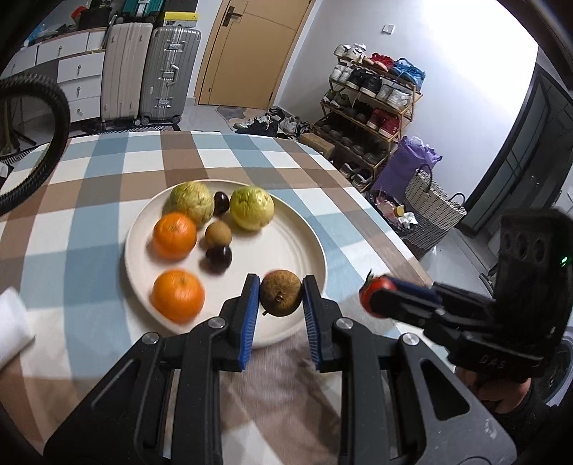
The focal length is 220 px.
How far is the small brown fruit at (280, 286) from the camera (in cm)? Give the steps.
Physical span: about 2.6 cm
Edges: (280, 269), (280, 317)
Span in pixels = 317 - 269 = 48 px
Distance from the camera = focal length * physical span / span in pixels = 220 * 2.6 / 48 = 11.9 cm
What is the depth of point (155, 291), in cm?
15.3
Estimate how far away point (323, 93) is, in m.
2.12
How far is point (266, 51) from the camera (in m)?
2.04
